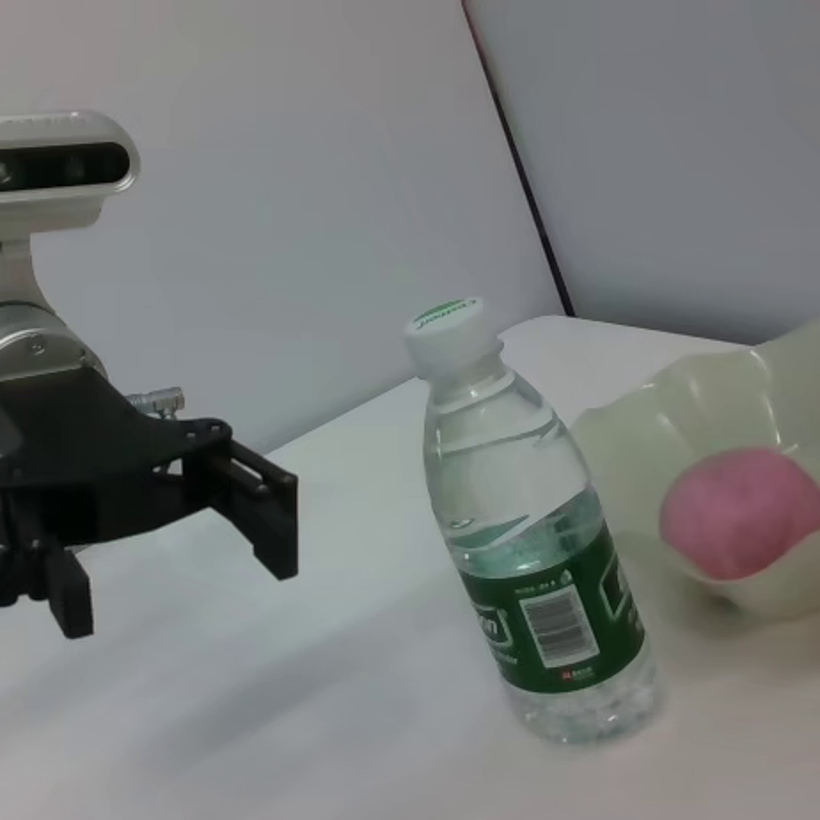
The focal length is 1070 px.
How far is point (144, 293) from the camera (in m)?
0.836
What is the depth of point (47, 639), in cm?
72.0
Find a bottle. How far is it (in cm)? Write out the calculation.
Location: (517, 510)
Endpoints: (438, 306), (606, 737)
Span in the image = √((606 - 438)² + (737 - 306)²) = 463 px
Physical span ≈ 17.8 cm
Distance = focal length × physical span / span in the image = 1070 × 17.8 / 463 = 41.1 cm
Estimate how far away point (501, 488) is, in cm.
38.7
